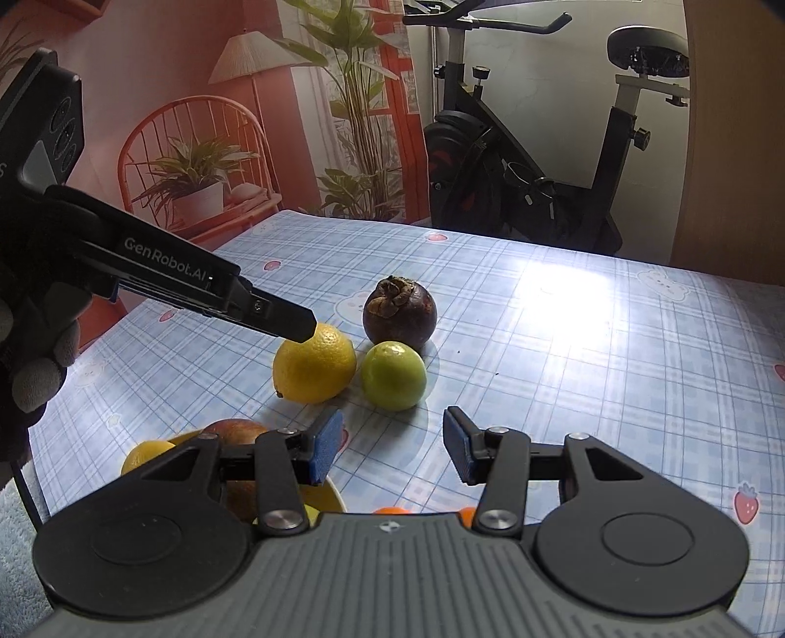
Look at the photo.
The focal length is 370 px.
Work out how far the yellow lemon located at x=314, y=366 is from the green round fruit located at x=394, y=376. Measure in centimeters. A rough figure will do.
5 centimeters.

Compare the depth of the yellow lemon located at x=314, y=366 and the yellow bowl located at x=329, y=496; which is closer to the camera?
The yellow bowl.

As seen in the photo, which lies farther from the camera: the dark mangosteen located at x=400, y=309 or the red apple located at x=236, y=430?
The dark mangosteen.

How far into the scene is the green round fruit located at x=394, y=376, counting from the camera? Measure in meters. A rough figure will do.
0.24 meters.

